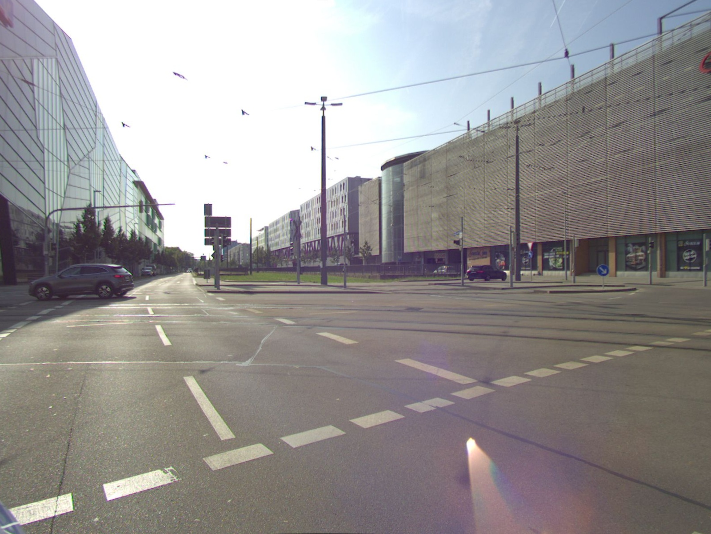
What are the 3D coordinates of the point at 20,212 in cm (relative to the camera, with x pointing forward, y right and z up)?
(3426, -2722, 431)

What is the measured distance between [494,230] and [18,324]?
65586 mm

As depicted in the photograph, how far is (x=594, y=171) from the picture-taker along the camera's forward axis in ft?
174

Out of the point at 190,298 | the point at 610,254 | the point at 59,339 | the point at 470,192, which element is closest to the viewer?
the point at 59,339

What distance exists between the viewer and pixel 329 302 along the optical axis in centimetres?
1757

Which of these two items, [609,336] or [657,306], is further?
[657,306]

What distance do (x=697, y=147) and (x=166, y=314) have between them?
159ft

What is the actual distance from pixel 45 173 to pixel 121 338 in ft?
134

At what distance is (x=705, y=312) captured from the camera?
13.1 meters

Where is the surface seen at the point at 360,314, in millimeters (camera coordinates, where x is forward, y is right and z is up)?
(12787, 115, -1323)

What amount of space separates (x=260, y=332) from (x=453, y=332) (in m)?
4.00

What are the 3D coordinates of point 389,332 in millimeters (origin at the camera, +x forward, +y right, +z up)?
(9098, 675, -1299)

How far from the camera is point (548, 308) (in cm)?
1428

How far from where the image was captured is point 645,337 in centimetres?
840

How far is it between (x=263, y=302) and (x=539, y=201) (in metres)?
52.6

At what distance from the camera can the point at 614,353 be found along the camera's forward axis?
22.8 feet

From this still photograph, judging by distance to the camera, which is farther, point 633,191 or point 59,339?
point 633,191

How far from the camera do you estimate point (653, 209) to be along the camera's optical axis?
4651 cm

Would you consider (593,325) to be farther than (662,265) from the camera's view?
No

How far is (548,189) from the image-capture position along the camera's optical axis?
195 feet

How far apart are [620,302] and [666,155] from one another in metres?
37.0

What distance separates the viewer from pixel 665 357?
6.61 meters

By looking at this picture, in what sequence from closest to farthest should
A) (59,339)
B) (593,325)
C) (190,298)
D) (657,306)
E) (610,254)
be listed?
(59,339), (593,325), (657,306), (190,298), (610,254)
